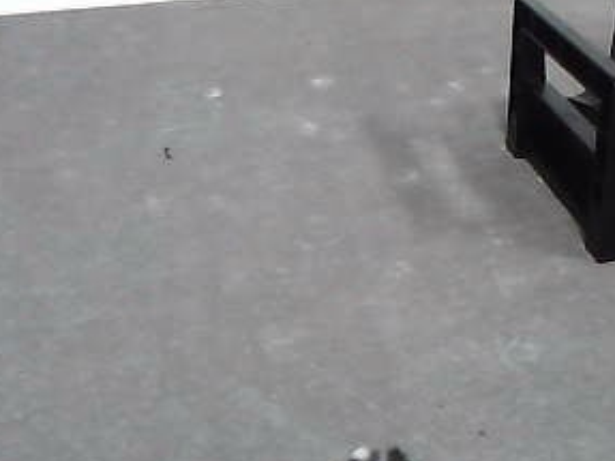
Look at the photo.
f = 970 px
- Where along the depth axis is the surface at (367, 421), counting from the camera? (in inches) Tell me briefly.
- The surface at (367, 421) has a depth from the camera of 12.6 in.
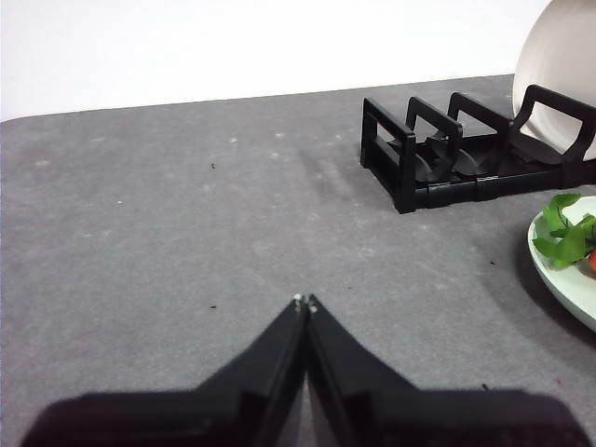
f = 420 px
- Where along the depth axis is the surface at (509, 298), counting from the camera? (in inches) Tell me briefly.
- The surface at (509, 298) has a depth from the camera of 12.0 in.
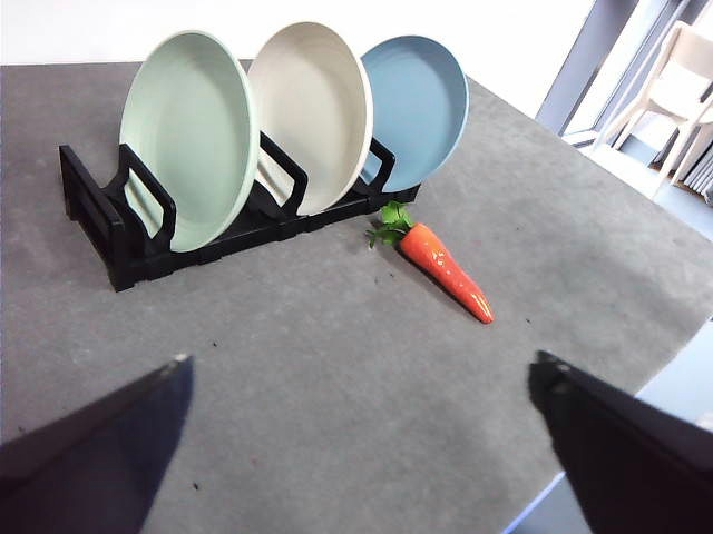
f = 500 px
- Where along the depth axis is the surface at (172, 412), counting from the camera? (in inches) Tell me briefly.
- The surface at (172, 412) has a depth from the camera of 4.6 in.
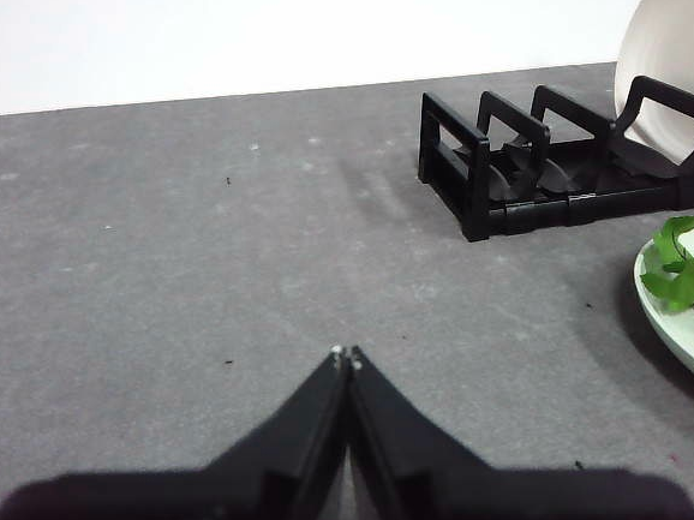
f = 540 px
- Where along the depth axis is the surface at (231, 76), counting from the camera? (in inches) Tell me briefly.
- The surface at (231, 76) has a depth from the camera of 28.1 in.
